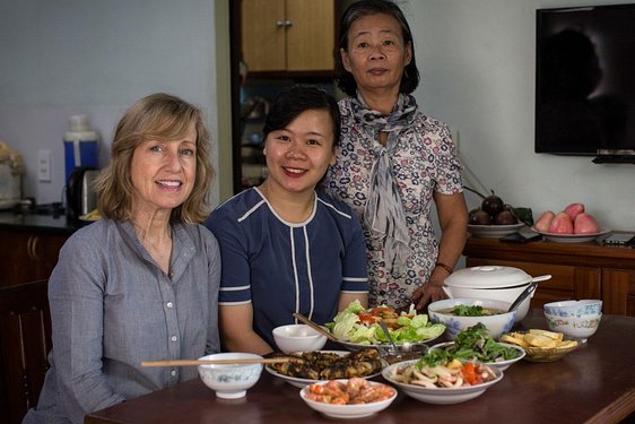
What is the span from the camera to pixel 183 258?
217cm

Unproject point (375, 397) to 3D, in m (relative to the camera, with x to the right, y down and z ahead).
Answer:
(0.10, 0.31, 1.66)

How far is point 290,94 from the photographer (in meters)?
2.41

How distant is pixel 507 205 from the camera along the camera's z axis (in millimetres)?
3859

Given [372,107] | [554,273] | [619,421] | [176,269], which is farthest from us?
[554,273]

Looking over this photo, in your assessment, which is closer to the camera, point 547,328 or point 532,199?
point 547,328

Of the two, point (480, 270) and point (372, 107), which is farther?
point (372, 107)

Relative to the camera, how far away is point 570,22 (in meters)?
3.64

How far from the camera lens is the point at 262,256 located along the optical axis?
238 cm

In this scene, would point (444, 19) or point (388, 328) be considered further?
point (444, 19)

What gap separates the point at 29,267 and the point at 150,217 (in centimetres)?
196

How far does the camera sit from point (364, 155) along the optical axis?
290cm

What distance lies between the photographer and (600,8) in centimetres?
359

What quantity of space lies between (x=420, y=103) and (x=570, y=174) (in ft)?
2.15

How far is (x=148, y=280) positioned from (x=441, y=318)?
0.63 metres

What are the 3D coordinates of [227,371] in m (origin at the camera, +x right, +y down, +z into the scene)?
(-0.16, 0.28, 1.75)

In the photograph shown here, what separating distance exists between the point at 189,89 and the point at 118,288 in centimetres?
230

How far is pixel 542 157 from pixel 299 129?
1.70 metres

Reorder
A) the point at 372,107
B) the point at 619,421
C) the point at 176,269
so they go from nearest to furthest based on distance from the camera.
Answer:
the point at 619,421 < the point at 176,269 < the point at 372,107

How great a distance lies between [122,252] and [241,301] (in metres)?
0.34

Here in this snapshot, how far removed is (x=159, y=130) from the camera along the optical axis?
2127mm

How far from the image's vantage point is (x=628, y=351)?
2137 mm

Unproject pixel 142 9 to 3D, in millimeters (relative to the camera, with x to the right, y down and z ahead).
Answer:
(-756, -876, 4326)
